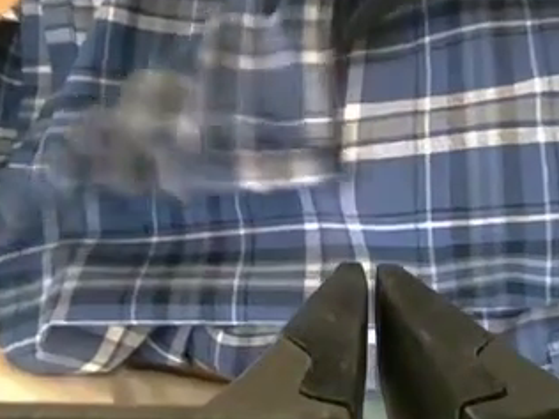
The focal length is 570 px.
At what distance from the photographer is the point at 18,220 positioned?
240 mm

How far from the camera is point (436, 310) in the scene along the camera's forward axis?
0.266 ft

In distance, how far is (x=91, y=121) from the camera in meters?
0.232

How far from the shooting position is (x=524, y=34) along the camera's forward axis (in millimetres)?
195

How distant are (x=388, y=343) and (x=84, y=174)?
0.172 meters

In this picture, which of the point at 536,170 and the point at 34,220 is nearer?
the point at 536,170

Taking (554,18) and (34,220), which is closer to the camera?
(554,18)

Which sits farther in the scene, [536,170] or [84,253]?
[84,253]

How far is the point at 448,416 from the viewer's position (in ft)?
0.204

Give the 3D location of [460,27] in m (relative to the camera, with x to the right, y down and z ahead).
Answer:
(0.066, -0.066, 0.202)

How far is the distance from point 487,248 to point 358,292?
0.110 metres

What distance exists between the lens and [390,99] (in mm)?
203

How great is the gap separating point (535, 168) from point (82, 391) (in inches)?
7.72

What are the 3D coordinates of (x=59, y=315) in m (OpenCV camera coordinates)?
(-0.079, 0.038, 0.215)

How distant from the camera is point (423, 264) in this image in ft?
0.627

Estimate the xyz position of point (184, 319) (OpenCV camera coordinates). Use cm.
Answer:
(-3.3, 3.9, 20.7)

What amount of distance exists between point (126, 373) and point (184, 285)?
61mm

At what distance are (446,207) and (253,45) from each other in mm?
95

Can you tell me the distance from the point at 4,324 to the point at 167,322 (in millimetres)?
77

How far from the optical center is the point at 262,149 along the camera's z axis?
0.210m

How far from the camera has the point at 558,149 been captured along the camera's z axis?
0.592ft
